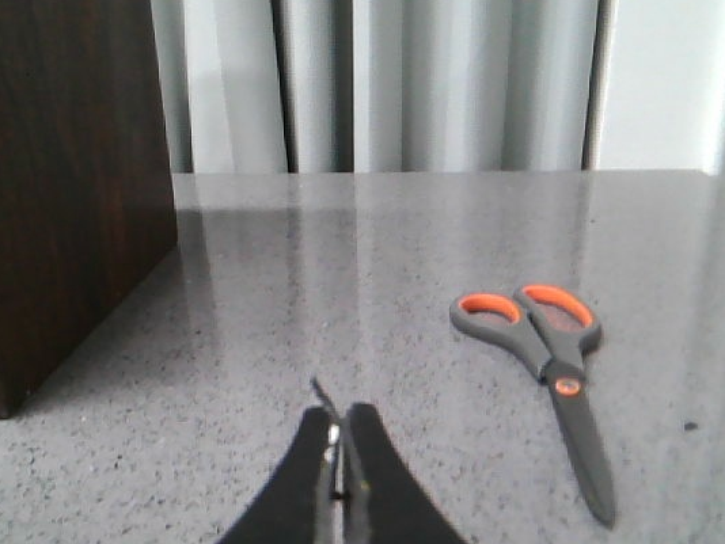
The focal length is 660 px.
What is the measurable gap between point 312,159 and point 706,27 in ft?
1.38

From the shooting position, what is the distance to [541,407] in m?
0.30

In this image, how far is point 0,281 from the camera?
0.29 meters

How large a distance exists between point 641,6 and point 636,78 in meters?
0.07

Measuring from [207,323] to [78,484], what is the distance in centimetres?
14.2

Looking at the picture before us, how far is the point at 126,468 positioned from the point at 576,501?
174 millimetres

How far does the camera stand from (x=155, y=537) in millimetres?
231

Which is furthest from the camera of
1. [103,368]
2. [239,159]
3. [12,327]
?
[239,159]

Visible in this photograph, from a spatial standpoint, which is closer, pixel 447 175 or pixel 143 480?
pixel 143 480

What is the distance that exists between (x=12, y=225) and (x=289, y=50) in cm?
47.5

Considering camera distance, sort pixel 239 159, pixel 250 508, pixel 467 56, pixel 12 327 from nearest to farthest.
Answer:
pixel 250 508
pixel 12 327
pixel 467 56
pixel 239 159

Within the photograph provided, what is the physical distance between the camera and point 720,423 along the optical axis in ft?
0.95

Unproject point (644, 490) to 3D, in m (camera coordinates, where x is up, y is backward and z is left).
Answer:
(-0.081, -0.252, -0.104)

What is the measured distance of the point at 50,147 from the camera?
0.33 metres

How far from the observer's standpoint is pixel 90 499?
9.82 inches

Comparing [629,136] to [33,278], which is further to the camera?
[629,136]

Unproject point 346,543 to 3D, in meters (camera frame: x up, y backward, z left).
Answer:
(-0.040, -0.099, 0.002)

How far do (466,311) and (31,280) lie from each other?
0.772 ft

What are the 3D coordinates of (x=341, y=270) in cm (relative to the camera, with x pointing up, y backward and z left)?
(0.1, -46.6, 1.5)

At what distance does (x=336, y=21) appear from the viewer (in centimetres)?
70.9

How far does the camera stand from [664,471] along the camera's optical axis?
0.859 ft

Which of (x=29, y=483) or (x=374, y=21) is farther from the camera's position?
(x=374, y=21)

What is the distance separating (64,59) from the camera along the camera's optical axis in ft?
1.11
